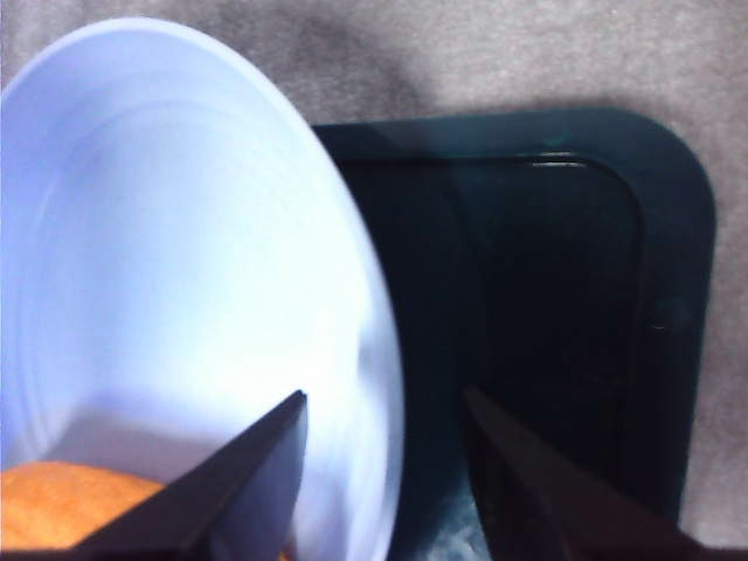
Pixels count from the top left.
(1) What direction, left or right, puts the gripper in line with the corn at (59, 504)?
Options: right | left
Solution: left
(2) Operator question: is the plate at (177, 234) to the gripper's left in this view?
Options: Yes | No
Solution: Yes
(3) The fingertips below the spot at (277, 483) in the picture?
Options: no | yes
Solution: no
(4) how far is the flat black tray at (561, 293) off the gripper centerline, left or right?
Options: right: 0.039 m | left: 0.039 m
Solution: right: 0.039 m
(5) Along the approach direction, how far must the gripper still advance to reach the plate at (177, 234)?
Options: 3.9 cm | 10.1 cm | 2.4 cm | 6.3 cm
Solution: 6.3 cm
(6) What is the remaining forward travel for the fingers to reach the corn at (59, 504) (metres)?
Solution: 0.016 m
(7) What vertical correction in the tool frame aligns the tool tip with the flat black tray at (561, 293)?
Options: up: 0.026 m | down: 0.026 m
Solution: up: 0.026 m
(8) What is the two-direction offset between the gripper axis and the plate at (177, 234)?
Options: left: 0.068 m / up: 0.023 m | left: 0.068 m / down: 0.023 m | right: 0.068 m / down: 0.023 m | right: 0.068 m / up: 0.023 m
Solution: left: 0.068 m / up: 0.023 m
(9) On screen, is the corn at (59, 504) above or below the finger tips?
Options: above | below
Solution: below
